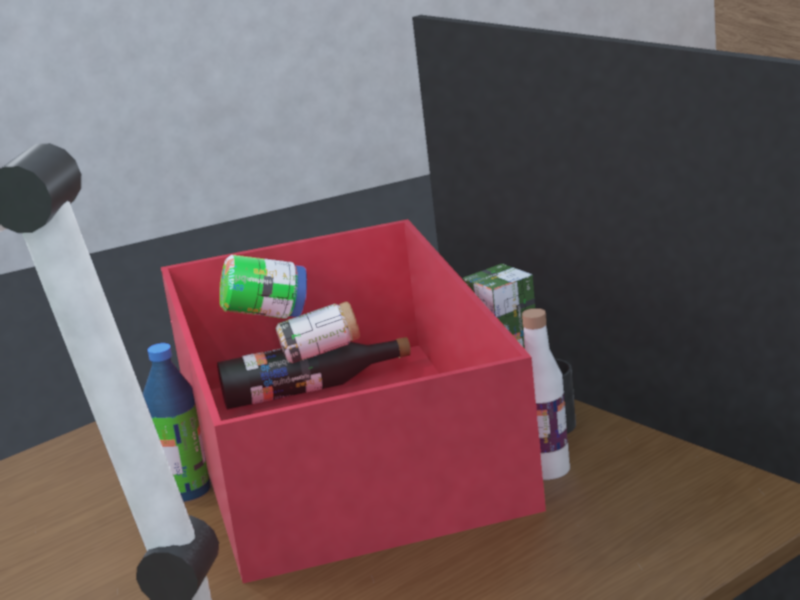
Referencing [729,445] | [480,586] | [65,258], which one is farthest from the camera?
[729,445]

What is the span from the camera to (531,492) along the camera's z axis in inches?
75.16

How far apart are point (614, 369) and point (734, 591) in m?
0.755

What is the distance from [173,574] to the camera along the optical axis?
1.639 metres

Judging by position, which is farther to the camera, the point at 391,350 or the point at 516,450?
the point at 391,350

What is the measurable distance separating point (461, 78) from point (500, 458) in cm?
86.6

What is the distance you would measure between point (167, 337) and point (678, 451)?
271.0 cm

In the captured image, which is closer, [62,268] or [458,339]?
[62,268]

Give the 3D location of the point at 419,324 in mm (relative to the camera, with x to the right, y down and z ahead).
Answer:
(32, 40, 2419)

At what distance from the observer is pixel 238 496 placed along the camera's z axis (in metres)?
1.805

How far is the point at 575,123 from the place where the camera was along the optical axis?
2.344m

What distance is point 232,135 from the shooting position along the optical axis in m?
5.406

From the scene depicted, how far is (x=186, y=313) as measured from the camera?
2336 mm

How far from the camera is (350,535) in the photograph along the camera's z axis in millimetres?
1863

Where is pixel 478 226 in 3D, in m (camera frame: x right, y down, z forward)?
(0.138, -0.130, 2.620)

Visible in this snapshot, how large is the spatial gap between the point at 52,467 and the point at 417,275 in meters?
0.634

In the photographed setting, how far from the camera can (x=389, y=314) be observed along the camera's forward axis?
7.958 feet

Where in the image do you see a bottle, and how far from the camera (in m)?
[176, 423], 2.017 m
